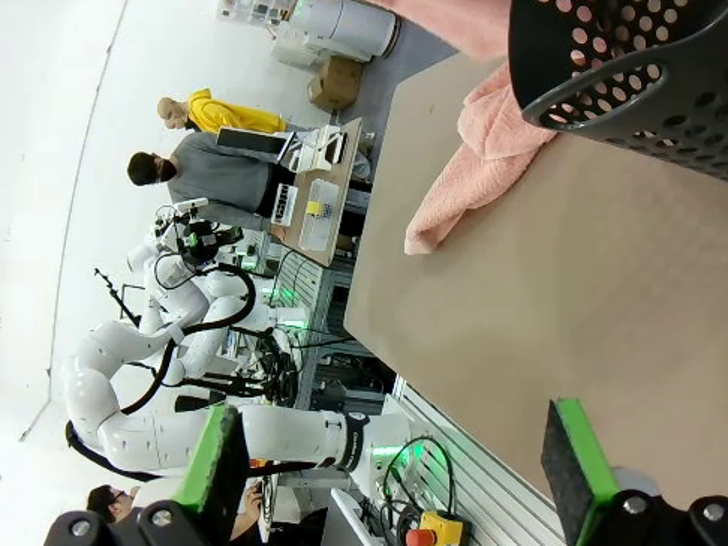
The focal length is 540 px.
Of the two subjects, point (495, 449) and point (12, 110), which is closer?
point (495, 449)

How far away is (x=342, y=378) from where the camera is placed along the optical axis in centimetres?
269.4

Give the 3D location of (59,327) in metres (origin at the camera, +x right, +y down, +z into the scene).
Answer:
(-2.441, 0.439, 3.860)

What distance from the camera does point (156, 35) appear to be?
372.2cm

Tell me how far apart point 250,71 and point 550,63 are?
159.02 inches

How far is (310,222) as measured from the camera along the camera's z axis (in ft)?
7.758

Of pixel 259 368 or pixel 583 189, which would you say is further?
pixel 259 368

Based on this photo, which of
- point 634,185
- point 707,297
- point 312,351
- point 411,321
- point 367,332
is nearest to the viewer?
point 707,297

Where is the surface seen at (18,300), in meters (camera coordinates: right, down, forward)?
(-2.745, 0.223, 3.705)

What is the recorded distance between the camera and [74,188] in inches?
146.75

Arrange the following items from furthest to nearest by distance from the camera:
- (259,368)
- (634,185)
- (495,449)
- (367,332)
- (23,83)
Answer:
(23,83), (259,368), (367,332), (495,449), (634,185)

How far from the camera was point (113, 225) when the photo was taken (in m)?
3.885

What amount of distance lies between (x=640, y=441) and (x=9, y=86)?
4.495 metres

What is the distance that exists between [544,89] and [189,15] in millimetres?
4141

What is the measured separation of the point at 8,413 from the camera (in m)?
3.772

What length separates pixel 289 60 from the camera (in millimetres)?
4071

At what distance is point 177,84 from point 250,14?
78.6 cm

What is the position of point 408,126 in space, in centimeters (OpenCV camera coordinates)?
(9.4, -31.1, 112.6)

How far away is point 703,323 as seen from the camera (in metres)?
0.392

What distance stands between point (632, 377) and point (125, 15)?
4.329m

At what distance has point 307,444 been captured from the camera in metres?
1.050

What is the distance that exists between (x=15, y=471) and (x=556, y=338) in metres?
3.840

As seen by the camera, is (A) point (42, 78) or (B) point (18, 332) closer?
(A) point (42, 78)
